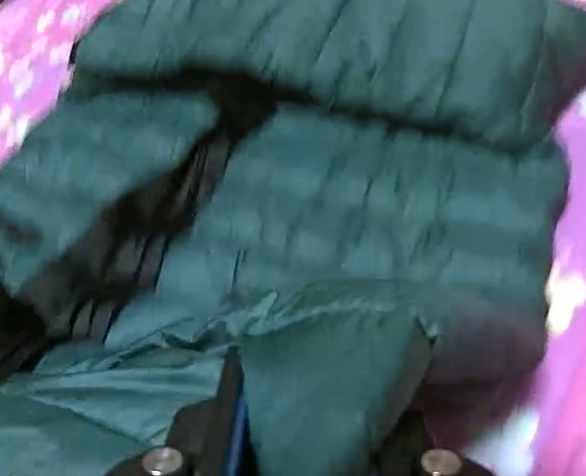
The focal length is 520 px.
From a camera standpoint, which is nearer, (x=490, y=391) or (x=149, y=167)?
(x=490, y=391)

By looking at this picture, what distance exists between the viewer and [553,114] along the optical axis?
33.1 cm

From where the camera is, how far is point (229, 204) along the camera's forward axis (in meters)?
0.30

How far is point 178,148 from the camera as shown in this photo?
358 mm

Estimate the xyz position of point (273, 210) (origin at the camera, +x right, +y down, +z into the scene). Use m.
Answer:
(-0.011, -0.016, 0.294)

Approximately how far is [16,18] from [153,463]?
99.9 centimetres

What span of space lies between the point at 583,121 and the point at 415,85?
141 millimetres

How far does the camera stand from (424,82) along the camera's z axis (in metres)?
0.30

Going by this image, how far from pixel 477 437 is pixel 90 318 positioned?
20.9cm

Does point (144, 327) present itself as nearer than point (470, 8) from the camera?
Yes

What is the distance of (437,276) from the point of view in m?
0.24

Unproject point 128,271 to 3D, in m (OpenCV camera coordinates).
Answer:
(-0.094, 0.019, 0.284)

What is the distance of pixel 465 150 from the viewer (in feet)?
0.97

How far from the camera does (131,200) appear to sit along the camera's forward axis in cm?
30.8

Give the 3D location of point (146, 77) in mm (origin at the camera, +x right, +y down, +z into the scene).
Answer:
(-118, -129, 387)

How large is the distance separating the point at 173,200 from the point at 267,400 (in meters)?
0.24

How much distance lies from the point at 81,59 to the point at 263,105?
187mm

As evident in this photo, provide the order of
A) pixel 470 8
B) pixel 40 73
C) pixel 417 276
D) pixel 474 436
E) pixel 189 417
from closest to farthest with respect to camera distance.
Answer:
pixel 189 417 < pixel 474 436 < pixel 417 276 < pixel 470 8 < pixel 40 73

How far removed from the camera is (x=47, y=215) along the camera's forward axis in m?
0.34

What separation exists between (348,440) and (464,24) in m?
0.32

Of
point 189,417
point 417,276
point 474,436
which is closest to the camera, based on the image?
point 189,417

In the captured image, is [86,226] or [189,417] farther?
[86,226]

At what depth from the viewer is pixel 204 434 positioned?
8.5 cm
